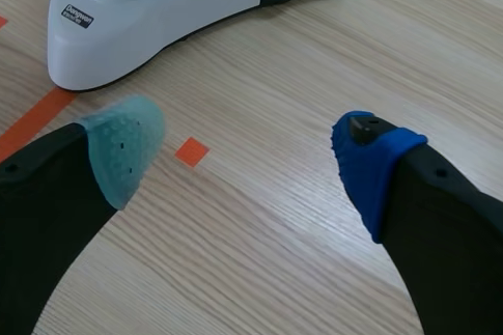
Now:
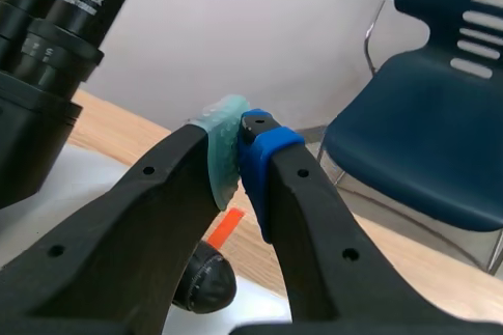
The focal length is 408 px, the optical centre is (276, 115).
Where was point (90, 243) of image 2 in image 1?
on the gripper
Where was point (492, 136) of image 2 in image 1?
out of view
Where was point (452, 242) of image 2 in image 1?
hidden
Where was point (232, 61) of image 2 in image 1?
out of view
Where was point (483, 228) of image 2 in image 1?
hidden
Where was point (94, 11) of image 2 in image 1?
out of view
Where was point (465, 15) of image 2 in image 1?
out of view
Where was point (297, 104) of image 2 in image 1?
out of view
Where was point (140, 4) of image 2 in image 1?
out of view
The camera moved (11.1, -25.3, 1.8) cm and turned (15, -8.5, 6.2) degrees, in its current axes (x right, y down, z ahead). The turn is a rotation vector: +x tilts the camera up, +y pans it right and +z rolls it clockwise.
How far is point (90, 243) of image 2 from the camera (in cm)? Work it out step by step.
Same point in image 1: it moves with the camera, so can't triangulate
Depth by eye ≈ 6.6 cm
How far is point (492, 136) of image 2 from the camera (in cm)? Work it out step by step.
Same point in image 1: out of view, so can't triangulate
Depth by eye ≈ 94.3 cm
